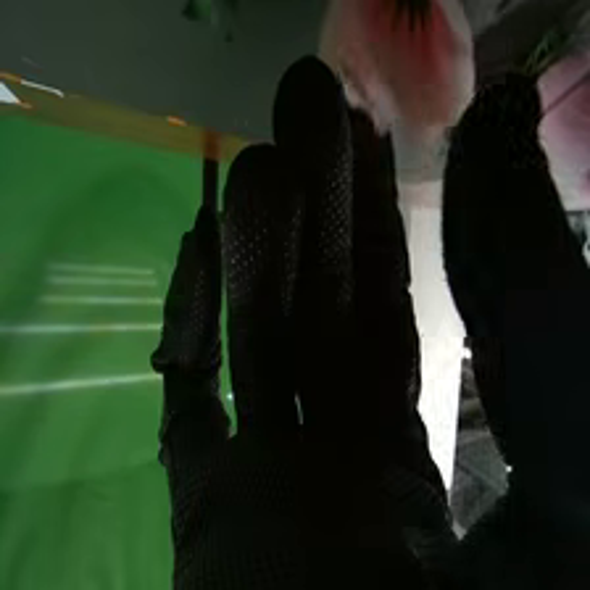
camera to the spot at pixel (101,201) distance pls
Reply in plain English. The camera is separated from the spot at pixel (101,201) by 40.8 inches.
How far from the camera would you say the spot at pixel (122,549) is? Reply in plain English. Looking through the camera, the spot at pixel (122,549) is about 45.9 inches away.
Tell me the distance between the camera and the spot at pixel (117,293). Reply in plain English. Measured from the camera, the spot at pixel (117,293) is 42.7 inches away.
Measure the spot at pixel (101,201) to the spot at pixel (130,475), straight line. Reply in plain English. The estimated distance from the spot at pixel (130,475) to the spot at pixel (101,201) is 23.5 inches.
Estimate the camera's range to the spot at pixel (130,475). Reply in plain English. In camera coordinates, the spot at pixel (130,475) has a depth of 45.7 inches.
